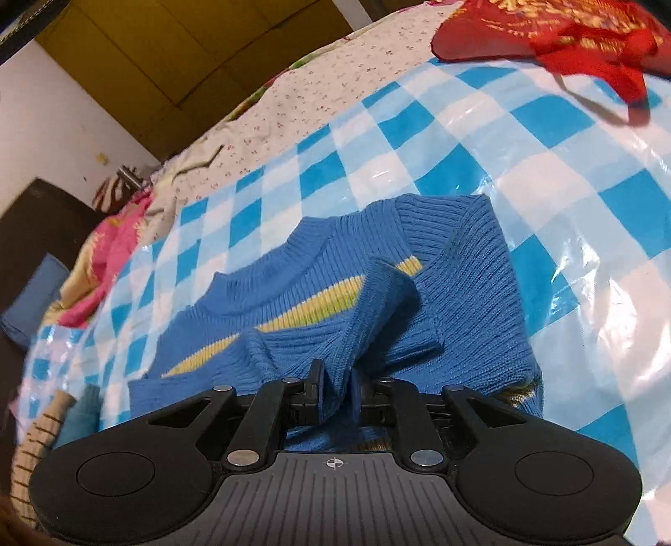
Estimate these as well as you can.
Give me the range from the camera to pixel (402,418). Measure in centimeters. Estimated at 7.3 cm.
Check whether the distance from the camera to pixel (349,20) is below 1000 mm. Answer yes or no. No.
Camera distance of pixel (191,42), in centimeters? The camera is 138.6 cm from pixel (191,42).
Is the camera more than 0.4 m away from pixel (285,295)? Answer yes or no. No.
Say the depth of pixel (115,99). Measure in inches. I'd say 59.9 in.
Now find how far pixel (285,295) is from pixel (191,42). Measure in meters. It's about 2.161 m.
